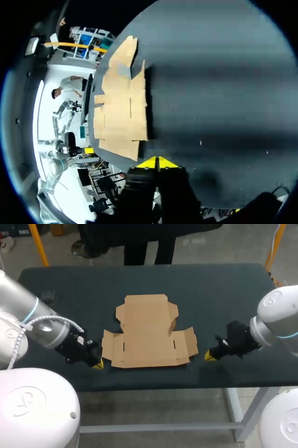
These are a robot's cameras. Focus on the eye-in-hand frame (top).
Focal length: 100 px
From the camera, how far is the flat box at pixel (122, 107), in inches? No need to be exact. Its depth is about 9 in.
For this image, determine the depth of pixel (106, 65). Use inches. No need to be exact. Around 17 in.
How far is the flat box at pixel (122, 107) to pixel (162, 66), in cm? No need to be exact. 14 cm or so.
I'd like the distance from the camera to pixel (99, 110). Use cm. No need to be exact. Pixel (99, 110) sits about 37 cm away.
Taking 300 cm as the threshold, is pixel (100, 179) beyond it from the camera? No
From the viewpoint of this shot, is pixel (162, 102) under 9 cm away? No
